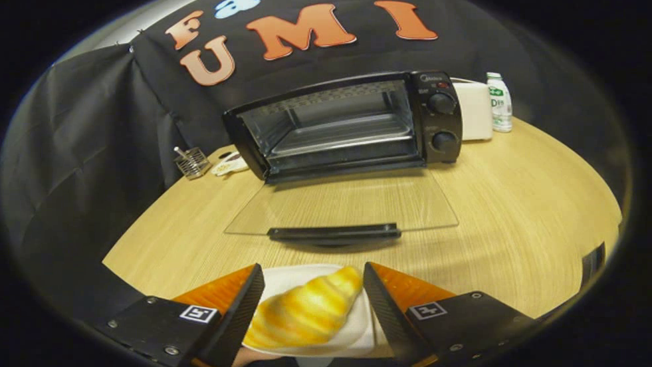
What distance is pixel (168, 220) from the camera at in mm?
Approx. 452 millimeters.

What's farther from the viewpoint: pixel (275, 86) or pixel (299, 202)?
Pixel (275, 86).

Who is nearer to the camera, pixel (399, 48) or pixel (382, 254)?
Pixel (382, 254).

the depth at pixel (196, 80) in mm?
Approx. 807 millimeters.

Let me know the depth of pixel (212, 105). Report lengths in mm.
Approx. 911 millimeters.

